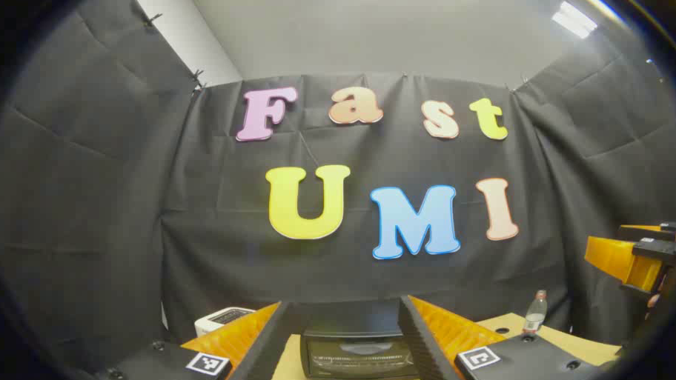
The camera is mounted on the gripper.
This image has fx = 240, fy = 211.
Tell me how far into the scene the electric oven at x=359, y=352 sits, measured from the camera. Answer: 433 mm.
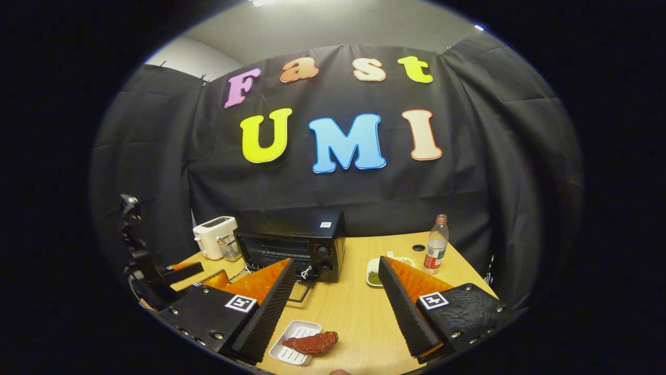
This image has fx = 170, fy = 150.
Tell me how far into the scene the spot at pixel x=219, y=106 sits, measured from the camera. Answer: 777 mm.
